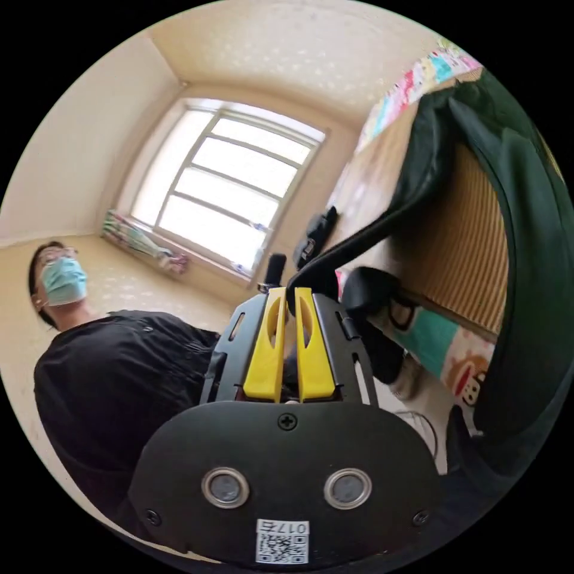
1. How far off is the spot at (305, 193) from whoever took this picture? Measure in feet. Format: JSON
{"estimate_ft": 4.8}
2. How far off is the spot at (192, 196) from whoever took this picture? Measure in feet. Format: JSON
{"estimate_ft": 5.1}
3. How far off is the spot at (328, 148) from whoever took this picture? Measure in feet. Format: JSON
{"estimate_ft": 4.3}
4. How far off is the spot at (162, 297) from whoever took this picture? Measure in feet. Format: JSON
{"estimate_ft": 4.0}
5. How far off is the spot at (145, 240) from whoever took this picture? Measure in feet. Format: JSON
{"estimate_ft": 4.6}
